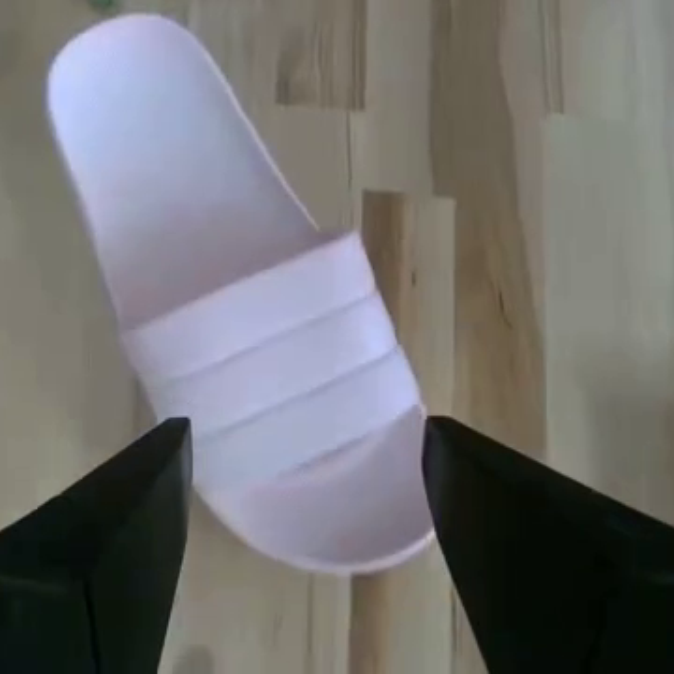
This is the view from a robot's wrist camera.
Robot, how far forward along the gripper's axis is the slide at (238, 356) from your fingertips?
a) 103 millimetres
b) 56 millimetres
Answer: a
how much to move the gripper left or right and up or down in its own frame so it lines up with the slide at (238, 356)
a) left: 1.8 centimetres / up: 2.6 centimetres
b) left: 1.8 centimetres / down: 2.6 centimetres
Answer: b
